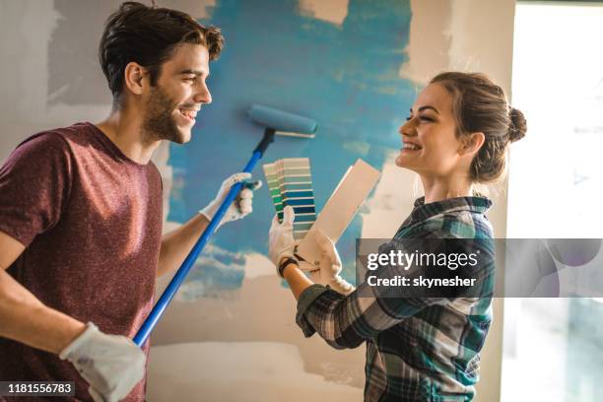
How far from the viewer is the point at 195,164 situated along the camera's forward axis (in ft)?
5.12

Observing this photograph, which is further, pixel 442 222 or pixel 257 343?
pixel 257 343

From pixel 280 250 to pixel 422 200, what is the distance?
1.45 feet

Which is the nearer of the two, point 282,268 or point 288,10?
point 282,268

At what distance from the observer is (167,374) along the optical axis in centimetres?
155

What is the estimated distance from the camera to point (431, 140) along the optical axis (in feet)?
3.85

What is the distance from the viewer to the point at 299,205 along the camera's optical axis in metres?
1.50

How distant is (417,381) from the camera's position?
1010 millimetres

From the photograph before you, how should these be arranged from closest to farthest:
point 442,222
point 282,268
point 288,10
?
point 442,222
point 282,268
point 288,10

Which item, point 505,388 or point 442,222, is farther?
point 505,388

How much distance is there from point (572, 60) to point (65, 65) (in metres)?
1.82

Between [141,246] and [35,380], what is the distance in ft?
1.20

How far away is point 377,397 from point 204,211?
0.73 m

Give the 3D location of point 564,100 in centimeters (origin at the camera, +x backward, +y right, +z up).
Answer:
(-171, 99, 38)

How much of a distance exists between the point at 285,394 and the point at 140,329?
0.71 meters

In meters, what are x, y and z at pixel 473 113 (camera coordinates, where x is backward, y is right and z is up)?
(-1.12, 0.42, 0.21)

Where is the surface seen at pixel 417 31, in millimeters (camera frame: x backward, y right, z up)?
(-1569, 400, 587)

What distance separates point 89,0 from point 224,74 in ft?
1.61

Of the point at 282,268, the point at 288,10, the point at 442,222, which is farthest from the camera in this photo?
the point at 288,10

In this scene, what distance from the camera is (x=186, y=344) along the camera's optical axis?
5.11 feet

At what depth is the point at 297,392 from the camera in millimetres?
1577

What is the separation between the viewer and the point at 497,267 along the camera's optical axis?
5.38 feet

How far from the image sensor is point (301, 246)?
4.69 ft
